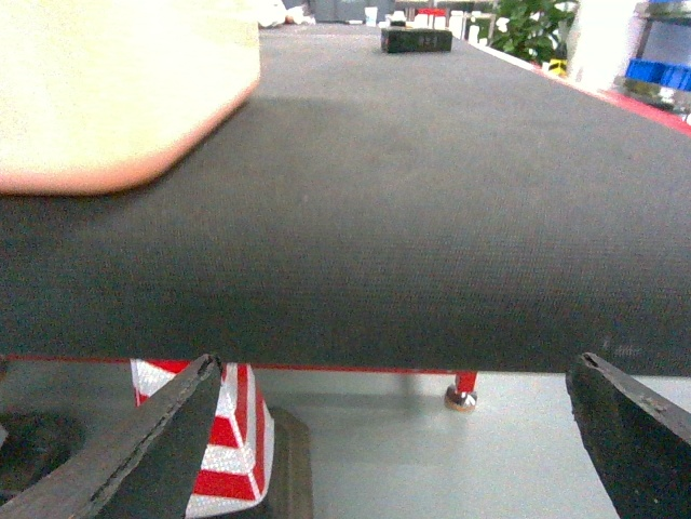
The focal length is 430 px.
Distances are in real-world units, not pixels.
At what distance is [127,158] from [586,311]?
0.751ft

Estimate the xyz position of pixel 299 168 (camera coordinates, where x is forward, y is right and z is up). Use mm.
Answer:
(251, -31, 59)

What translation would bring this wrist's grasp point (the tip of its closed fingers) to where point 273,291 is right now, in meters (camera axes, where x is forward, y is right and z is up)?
(0.090, -0.044, 0.013)

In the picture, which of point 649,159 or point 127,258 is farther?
point 649,159

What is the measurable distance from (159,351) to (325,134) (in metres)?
0.19

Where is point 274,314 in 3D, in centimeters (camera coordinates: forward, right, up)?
(19.3, -3.5, -2.0)

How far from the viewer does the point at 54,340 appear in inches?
8.01

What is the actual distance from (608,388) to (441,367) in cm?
12.1

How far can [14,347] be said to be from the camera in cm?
20.9

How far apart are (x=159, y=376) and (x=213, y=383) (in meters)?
0.61

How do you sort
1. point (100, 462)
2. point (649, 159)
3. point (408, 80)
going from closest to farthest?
1. point (100, 462)
2. point (649, 159)
3. point (408, 80)

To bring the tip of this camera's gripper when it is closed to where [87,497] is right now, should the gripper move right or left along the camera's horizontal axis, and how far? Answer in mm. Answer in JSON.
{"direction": "left", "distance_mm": 47}

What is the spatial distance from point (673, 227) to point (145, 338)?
25.7 cm

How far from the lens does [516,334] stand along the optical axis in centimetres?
19.3

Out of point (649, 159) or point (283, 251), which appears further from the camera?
point (649, 159)

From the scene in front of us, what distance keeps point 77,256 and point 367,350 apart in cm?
13.5

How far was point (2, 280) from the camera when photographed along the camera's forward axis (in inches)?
7.77

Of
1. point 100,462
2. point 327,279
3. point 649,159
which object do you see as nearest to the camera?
point 100,462

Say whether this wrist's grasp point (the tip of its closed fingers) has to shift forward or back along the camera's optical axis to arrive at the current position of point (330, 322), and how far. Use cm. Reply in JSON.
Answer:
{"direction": "forward", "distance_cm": 9.2}

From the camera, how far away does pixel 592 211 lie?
8.62 inches

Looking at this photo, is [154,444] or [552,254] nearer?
[154,444]

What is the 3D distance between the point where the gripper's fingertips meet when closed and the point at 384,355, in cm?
10.0

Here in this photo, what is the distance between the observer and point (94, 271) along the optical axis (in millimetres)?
188

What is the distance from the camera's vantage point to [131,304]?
0.19 m

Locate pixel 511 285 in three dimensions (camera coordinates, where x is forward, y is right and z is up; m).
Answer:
(0.191, 0.070, -0.008)

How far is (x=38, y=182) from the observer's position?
21.2 centimetres

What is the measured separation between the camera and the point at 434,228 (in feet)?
0.66
